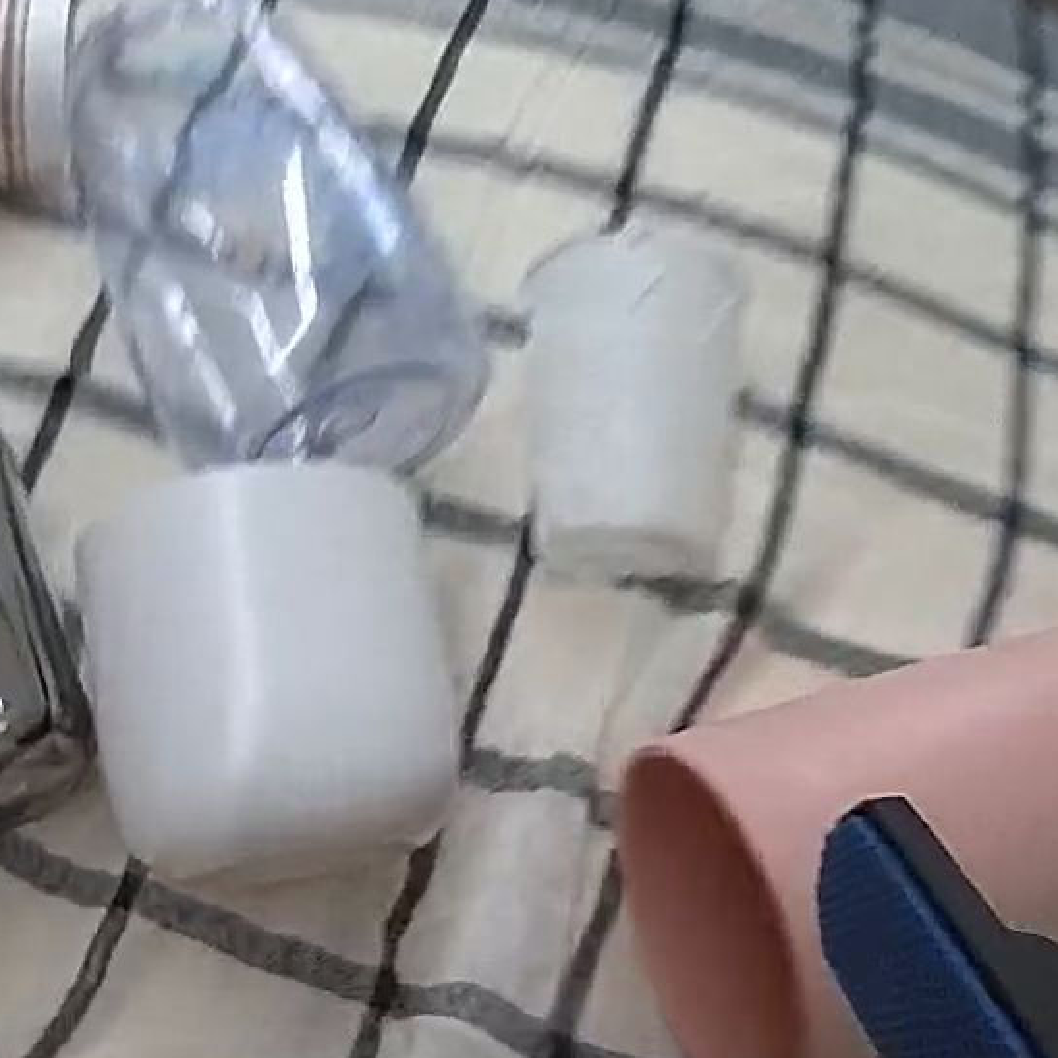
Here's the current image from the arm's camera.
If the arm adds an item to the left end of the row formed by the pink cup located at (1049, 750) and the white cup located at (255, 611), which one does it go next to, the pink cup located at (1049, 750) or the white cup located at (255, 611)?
The white cup
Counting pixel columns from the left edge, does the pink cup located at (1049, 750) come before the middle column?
No
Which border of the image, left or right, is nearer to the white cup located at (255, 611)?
Left
